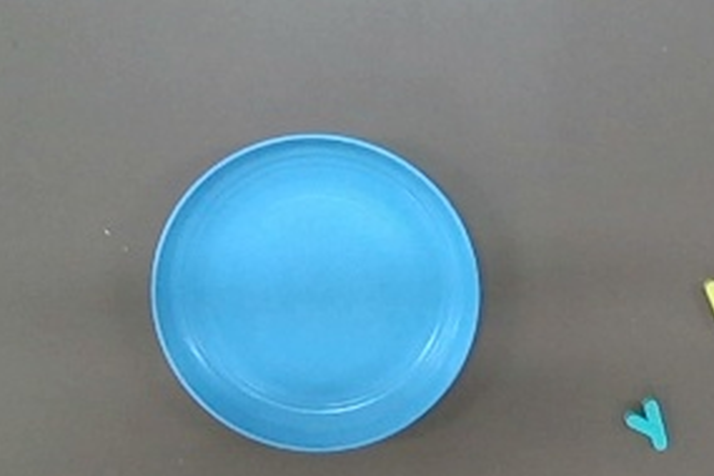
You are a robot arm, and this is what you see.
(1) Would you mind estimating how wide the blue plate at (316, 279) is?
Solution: 19.6 centimeters
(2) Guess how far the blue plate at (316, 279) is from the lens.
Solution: 60.4 centimeters
